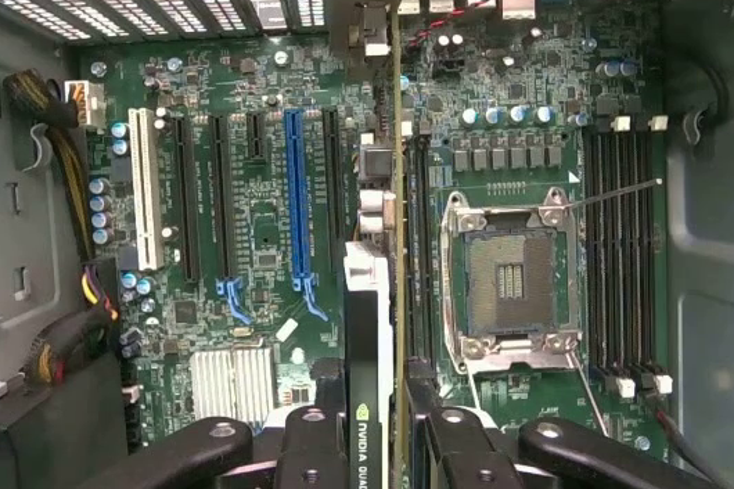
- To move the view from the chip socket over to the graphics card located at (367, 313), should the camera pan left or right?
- Left
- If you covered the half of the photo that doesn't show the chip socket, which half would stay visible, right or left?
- Right
